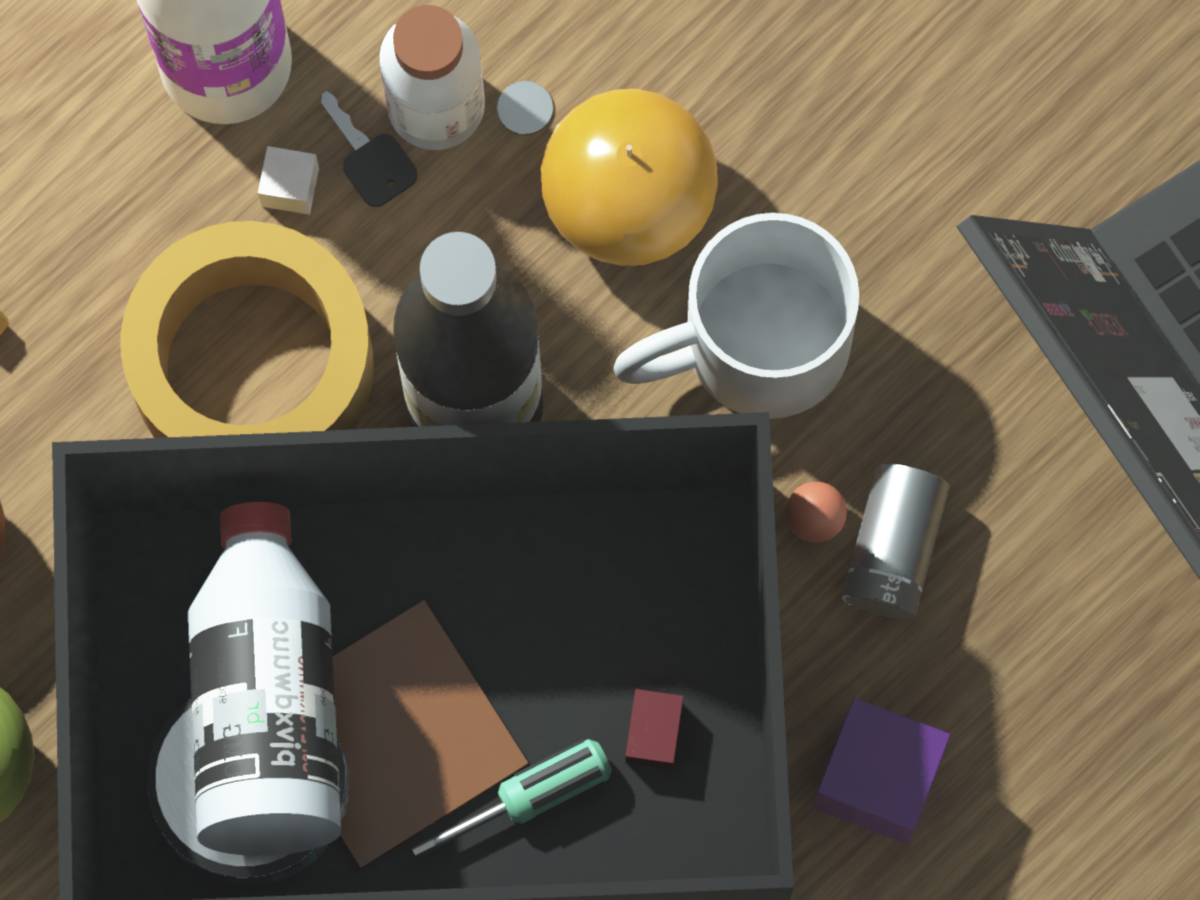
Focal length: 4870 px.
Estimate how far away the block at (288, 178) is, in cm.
214.6
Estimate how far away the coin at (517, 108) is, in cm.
221.4
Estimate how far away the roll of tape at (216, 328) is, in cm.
212.7
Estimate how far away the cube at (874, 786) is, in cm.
216.4
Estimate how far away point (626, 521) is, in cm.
214.5
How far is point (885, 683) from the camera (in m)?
2.131
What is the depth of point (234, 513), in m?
2.072
